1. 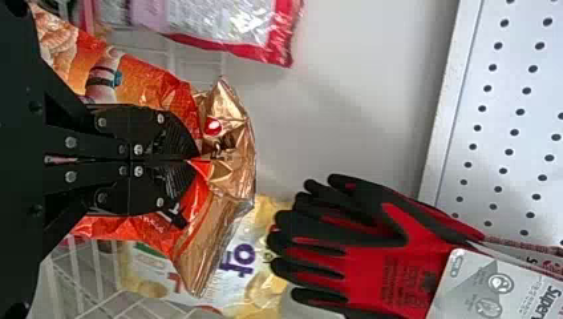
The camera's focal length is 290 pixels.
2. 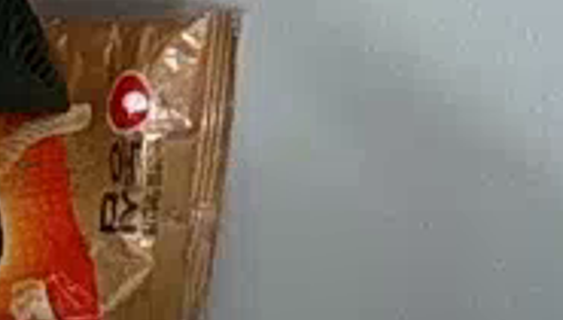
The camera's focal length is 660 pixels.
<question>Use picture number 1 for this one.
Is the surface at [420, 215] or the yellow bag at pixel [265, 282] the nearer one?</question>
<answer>Measured from the camera, the closer of the surface at [420, 215] and the yellow bag at pixel [265, 282] is the surface at [420, 215].</answer>
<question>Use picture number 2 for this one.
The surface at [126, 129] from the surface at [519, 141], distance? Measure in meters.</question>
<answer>The direct distance between the surface at [126, 129] and the surface at [519, 141] works out to 0.098 meters.</answer>
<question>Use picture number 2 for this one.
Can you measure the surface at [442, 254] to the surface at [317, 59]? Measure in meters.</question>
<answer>A string stretched from the surface at [442, 254] to the surface at [317, 59] would measure 0.056 meters.</answer>
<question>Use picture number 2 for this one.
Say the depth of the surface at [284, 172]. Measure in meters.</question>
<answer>From where the picture was taken, the surface at [284, 172] is about 0.173 meters away.</answer>
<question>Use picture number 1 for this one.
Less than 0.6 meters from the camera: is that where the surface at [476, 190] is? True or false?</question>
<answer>True</answer>
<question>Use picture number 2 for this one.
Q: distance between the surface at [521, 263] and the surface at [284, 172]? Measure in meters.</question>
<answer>In the real scene, the surface at [521, 263] and the surface at [284, 172] are separated by 0.063 meters, point to point.</answer>
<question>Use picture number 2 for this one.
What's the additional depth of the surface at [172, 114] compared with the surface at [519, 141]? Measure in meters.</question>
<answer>The surface at [172, 114] sits deeper in the scene than the surface at [519, 141], by 0.029 meters.</answer>
